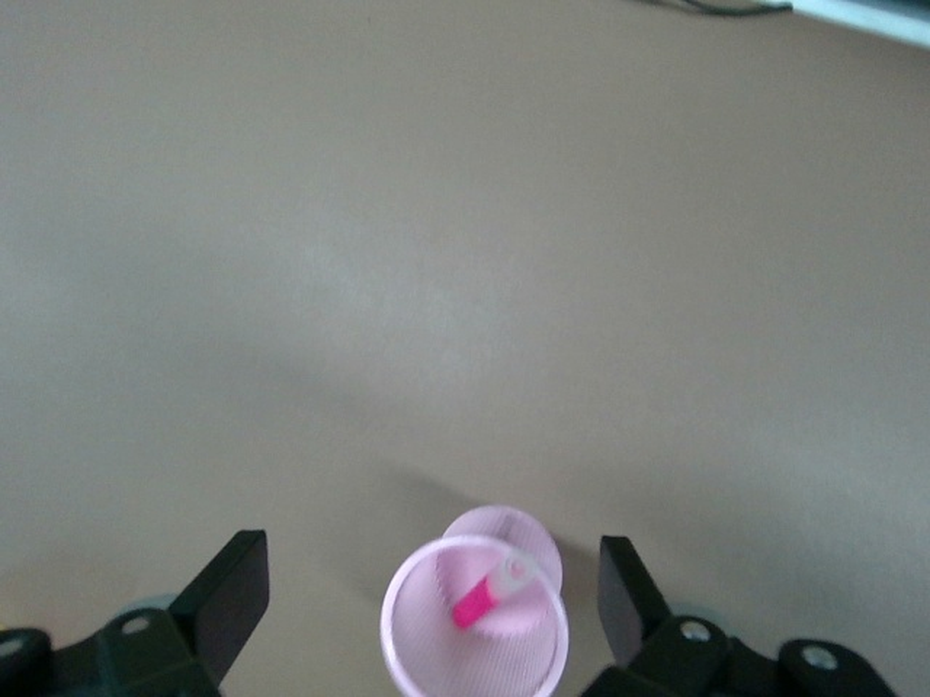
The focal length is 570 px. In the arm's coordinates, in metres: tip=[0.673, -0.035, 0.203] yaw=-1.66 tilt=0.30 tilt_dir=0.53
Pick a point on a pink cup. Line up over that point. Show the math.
Pink cup: at (474, 645)
Where the gripper would land: (509, 498)
Offset right in the picture ~ -0.021 m
Offset up in the picture ~ -0.082 m
Picture right, in the arm's axes = (cos(yaw), sin(yaw)) = (cos(-1.66), sin(-1.66)) = (-0.089, -0.996)
Picture up, in the arm's axes = (-sin(yaw), cos(yaw)) = (0.996, -0.089)
Move = offset right * picture right + offset up * picture up = -0.021 * (-0.089, -0.996) + (-0.082) * (0.996, -0.089) = (-0.080, 0.028) m
Target = tip + move = (0.673, -0.035) + (-0.080, 0.028) = (0.593, -0.007) m
Length of the move = sqrt((-0.080)**2 + 0.028**2) = 0.085 m
Lined up before the move (within 0.02 m)? 0.085 >= 0.02, so no
